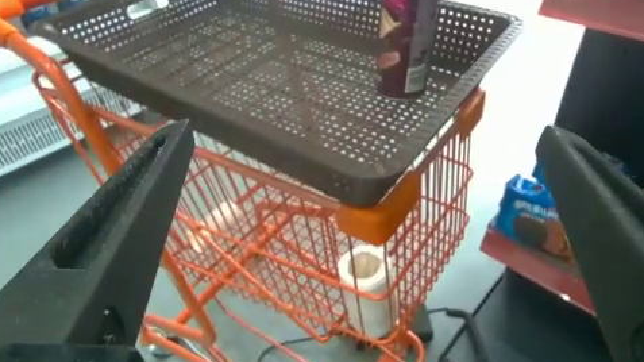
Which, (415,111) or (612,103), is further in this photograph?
(612,103)

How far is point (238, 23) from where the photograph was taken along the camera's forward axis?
0.706 meters

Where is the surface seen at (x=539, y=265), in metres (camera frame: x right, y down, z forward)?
(0.343, 0.133, 0.699)

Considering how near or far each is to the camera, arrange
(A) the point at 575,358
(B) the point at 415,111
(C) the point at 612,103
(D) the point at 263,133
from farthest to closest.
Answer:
(A) the point at 575,358
(C) the point at 612,103
(B) the point at 415,111
(D) the point at 263,133

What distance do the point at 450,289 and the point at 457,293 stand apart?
0.068 feet

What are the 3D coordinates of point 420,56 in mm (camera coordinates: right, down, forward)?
(110, -141, 493)

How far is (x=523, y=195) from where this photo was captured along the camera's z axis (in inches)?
26.20

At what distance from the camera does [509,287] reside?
117.7 cm

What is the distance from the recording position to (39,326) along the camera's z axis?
69 mm

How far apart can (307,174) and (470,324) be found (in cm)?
89.6

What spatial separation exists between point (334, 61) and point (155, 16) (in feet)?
0.972

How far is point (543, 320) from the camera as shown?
110.3 cm

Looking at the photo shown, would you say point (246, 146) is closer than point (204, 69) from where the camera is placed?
Yes

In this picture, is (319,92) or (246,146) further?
(319,92)

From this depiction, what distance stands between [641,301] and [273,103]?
49.8 cm

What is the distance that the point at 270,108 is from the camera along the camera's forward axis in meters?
0.544

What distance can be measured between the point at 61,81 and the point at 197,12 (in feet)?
0.915

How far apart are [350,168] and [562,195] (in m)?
0.249

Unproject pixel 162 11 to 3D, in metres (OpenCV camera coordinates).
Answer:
(-0.251, -0.266, 0.685)

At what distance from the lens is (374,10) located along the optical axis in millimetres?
611

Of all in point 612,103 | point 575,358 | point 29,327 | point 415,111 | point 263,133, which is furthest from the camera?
point 575,358

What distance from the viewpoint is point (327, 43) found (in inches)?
25.43

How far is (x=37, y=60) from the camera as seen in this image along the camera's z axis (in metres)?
0.504
